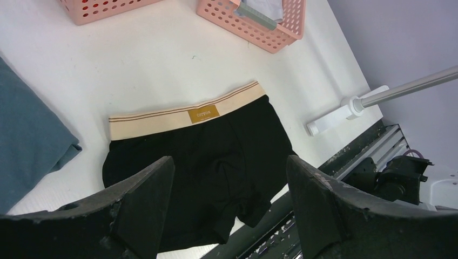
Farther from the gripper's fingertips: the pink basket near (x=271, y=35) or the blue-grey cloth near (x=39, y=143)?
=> The pink basket.
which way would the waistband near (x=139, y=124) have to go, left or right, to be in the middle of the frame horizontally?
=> Right.
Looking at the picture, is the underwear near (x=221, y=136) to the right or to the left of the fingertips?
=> Left.
